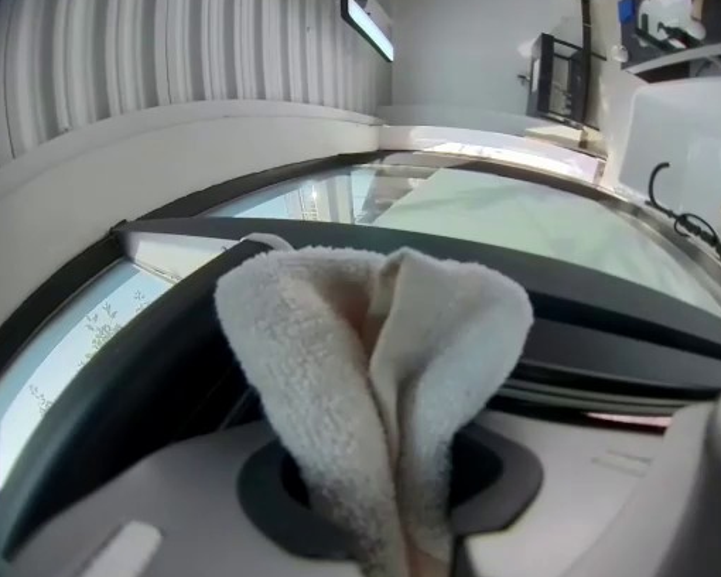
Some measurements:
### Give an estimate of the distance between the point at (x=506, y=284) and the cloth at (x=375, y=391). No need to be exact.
approx. 7 centimeters

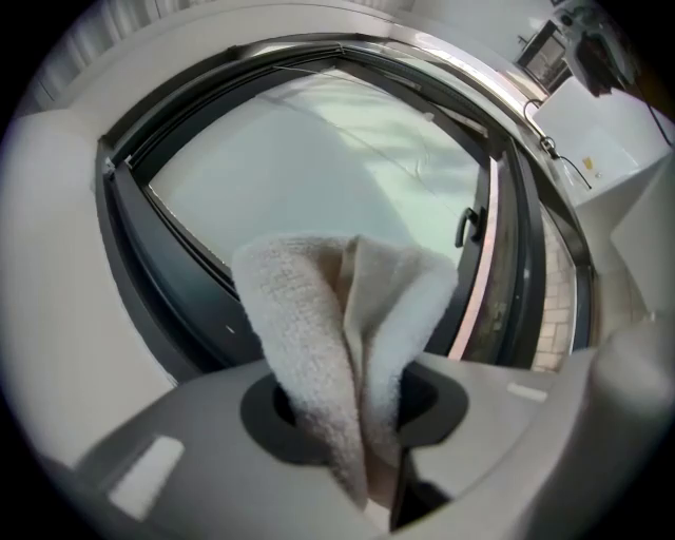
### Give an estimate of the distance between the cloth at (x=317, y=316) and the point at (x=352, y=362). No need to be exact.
approx. 3 centimeters

